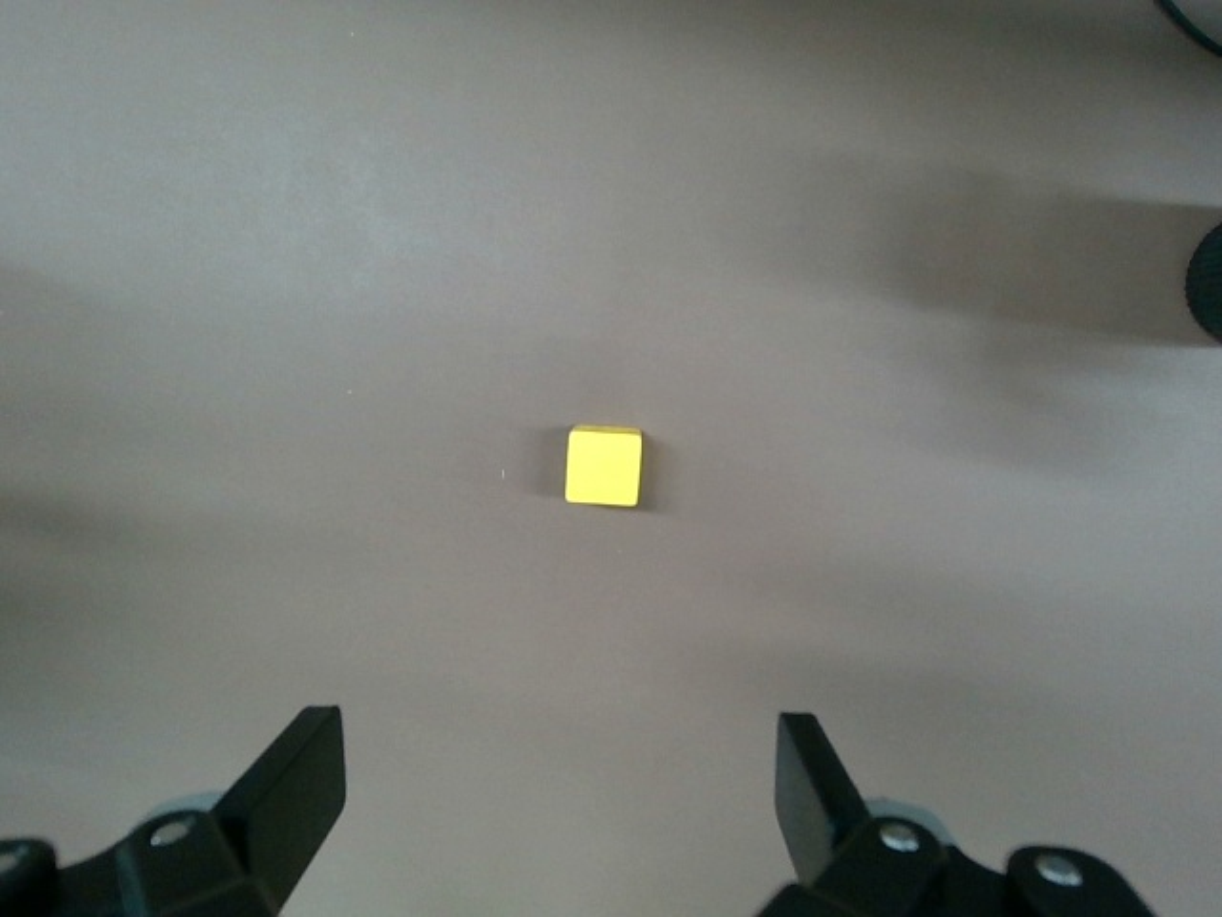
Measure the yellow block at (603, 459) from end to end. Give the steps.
Physical size ~ 5.2 cm
Edges: (601, 503), (606, 426)
Size in pixels = sqrt((606 - 601)**2 + (503 - 426)**2) = 77 px
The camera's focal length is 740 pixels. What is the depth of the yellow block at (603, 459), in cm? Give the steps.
Distance = focal length * physical size / size in pixels = 740 * 5.2 / 77 = 50.0 cm
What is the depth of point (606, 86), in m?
0.518
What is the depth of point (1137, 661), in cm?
55.5
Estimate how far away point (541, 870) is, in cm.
60.0
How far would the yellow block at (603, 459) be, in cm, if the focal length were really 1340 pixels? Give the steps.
Distance = focal length * physical size / size in pixels = 1340 * 5.2 / 77 = 90.5 cm
